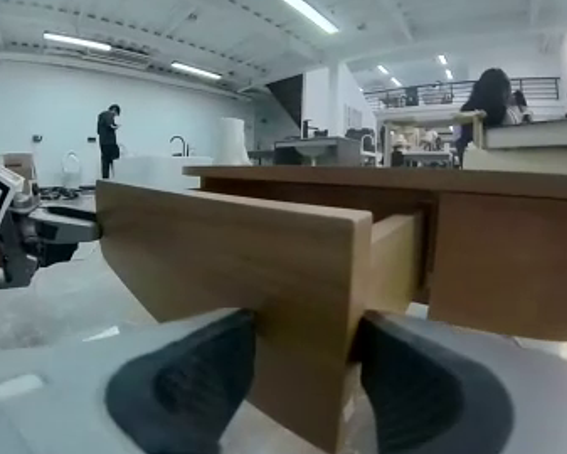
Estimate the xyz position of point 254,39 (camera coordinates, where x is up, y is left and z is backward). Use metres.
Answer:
(3.388, 0.590, -3.868)

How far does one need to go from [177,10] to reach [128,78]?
2.169 meters

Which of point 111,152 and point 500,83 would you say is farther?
point 111,152

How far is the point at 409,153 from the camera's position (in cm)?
353.6

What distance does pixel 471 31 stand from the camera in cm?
249.9

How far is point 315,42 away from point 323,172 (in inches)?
200.87

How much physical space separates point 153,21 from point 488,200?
16.419 feet

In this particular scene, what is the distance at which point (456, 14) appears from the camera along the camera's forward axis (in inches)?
95.61

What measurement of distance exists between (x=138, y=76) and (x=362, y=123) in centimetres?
568.5

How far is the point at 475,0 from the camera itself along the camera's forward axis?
2026 mm

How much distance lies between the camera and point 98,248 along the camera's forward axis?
4.410 ft

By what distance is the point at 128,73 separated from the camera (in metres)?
4.271

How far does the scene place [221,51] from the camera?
4.366 meters

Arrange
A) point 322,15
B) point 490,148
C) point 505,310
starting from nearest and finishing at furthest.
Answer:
1. point 505,310
2. point 490,148
3. point 322,15

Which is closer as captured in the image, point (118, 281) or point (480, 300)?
point (480, 300)

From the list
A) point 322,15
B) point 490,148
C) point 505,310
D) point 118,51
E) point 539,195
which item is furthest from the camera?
point 118,51

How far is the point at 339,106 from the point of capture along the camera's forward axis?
14.280 ft

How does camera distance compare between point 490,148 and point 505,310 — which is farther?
point 490,148

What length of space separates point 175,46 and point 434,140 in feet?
22.106

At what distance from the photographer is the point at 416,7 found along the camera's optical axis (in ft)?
8.218

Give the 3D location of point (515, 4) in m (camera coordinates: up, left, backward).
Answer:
(2.924, -3.148, -1.790)

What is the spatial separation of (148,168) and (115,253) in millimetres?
2259

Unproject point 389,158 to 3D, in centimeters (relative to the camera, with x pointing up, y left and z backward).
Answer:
(26.9, -42.8, -94.3)
